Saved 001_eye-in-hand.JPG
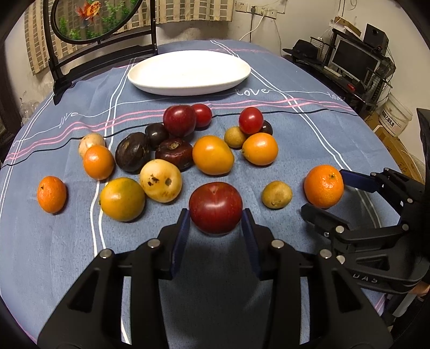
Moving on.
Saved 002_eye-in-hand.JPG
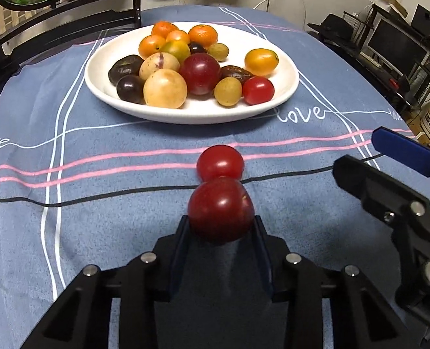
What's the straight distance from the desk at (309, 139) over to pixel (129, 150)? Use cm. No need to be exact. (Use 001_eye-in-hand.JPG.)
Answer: 23
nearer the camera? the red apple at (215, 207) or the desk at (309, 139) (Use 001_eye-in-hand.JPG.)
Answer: red apple
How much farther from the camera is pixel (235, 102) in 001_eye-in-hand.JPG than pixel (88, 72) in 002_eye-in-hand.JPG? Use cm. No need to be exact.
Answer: 9
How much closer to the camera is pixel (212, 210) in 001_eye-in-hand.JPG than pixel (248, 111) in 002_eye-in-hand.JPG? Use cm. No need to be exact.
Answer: 3
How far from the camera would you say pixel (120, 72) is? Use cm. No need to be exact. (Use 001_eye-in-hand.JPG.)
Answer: 35
